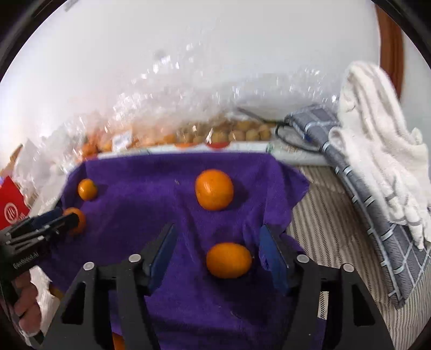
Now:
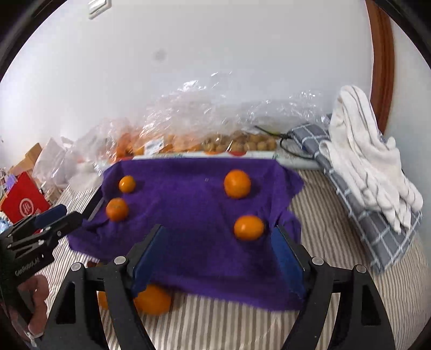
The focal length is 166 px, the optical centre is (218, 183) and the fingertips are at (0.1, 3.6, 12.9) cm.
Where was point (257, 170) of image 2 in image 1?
[245, 168]
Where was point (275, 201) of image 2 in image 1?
[269, 212]
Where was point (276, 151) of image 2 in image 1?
[271, 142]
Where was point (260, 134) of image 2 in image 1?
[249, 120]
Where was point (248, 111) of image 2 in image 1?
[233, 88]
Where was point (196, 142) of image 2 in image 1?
[168, 133]
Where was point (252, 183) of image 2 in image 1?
[236, 187]
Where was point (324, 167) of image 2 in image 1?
[337, 164]
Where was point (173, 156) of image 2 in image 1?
[138, 152]
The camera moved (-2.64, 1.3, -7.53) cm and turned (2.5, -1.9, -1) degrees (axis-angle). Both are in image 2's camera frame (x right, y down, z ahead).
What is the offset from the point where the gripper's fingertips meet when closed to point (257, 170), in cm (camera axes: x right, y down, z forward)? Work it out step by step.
Match in image 1: (245, 168)
Lens distortion: small
With the camera's turn undone = (245, 168) rotated by (-2.5, 1.9, 1) degrees = (251, 176)
Parallax in x = 251 - 257 = -6 px, too small to triangulate
Estimated depth ≈ 26.8 cm
Right of the camera = (x - centre x) · depth / focal length = (257 - 218) · 26.8 / 166 = 6.3 cm
Down from the camera = (y - centre y) · depth / focal length = (170 - 183) · 26.8 / 166 = -2.1 cm
Offset = (right, down, depth) - fingertips = (6.3, -2.1, 26.8) - (0.1, 3.6, 12.9) = (6.2, -5.7, 13.9) cm
Would closing now pinch that exact spot? no
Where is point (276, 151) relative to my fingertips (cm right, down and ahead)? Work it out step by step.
Match in image 1: (271, 142)
Lens distortion: small
With the camera's turn undone = (271, 142) rotated by (-2.5, 1.9, 1) degrees = (277, 150)
Parallax in x = 277 - 276 = 1 px, too small to triangulate
Estimated depth ≈ 30.5 cm
Right of the camera ≈ 11.3 cm
Down from the camera ≈ -6.1 cm
Offset = (right, down, depth) - fingertips = (11.3, -6.1, 30.5) - (0.1, 3.6, 12.9) = (11.2, -9.7, 17.6) cm
Would closing now pinch that exact spot? no
